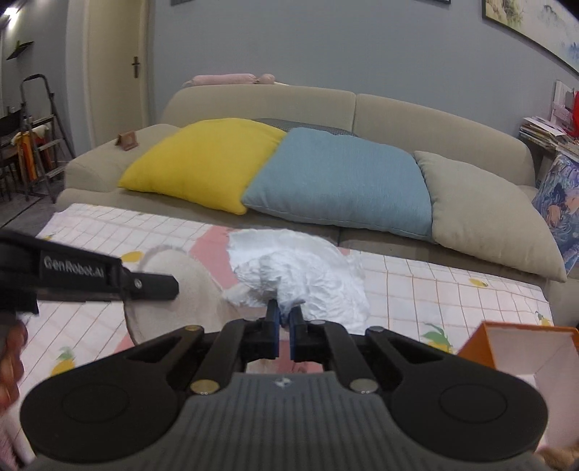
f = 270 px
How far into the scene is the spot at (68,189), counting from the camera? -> 769 mm
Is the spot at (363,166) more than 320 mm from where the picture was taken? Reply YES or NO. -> YES
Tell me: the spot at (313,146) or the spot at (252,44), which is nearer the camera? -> the spot at (313,146)
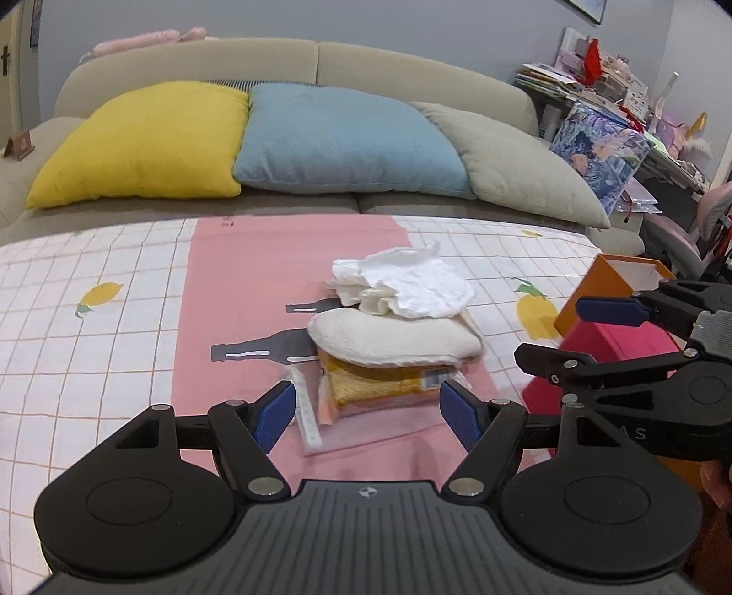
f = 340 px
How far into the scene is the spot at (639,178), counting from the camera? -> 1316 mm
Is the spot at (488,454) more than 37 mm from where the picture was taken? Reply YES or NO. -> YES
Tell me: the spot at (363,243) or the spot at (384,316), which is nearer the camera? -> the spot at (384,316)
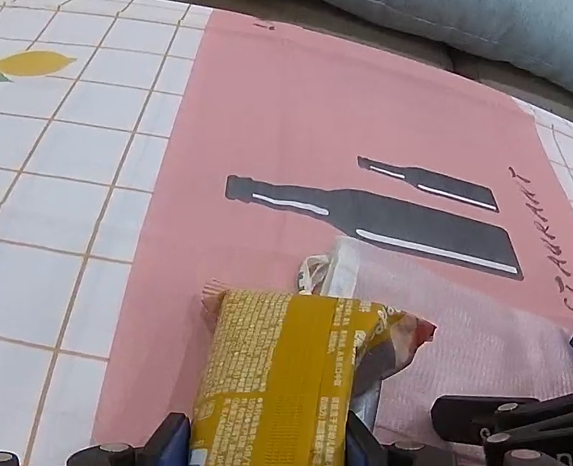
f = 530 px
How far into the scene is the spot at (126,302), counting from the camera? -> 206 mm
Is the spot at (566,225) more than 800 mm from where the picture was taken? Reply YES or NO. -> NO
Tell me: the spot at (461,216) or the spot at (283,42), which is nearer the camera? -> the spot at (461,216)
